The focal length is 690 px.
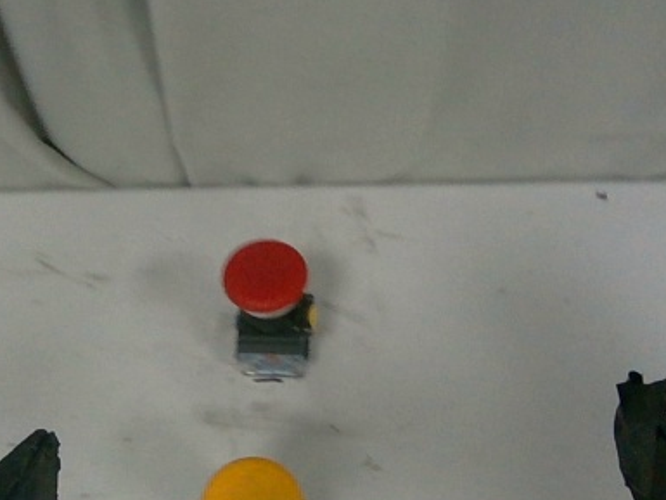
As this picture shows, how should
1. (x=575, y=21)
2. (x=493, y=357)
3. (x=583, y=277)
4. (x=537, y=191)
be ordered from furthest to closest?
1. (x=537, y=191)
2. (x=583, y=277)
3. (x=493, y=357)
4. (x=575, y=21)

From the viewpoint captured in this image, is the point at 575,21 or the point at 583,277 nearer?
the point at 575,21

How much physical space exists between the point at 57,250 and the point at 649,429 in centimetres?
37.5

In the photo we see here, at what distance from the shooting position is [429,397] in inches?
13.84

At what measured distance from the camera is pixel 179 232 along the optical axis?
0.414 metres

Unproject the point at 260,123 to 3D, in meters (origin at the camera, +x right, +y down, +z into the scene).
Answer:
(-0.039, -0.068, 0.371)

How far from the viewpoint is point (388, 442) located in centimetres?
33.6

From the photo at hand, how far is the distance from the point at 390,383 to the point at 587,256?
140mm

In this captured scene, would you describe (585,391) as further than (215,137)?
No

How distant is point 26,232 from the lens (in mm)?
414

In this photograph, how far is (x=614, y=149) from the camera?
0.400 m

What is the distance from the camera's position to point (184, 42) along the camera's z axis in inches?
12.29

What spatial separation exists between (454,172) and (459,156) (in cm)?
1.7

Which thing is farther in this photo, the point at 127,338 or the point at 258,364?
the point at 127,338

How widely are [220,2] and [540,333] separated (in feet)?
0.759

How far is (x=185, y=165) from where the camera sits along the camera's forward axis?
0.407 m

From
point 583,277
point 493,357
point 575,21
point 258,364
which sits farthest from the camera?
point 583,277

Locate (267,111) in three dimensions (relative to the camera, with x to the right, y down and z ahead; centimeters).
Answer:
(-3.5, -7.2, 36.1)

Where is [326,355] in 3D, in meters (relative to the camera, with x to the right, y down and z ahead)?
(-0.004, 0.056, 0.365)

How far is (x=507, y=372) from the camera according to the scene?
36.1cm

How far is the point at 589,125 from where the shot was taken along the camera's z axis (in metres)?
0.379

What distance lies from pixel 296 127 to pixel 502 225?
0.137 m

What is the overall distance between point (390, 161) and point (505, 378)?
13.8cm
